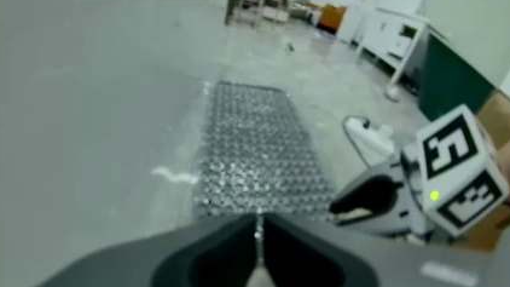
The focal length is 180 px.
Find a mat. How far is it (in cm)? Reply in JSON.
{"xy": [258, 148], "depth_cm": 53.0}
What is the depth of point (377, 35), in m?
2.148
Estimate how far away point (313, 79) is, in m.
1.122
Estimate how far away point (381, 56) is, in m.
2.079
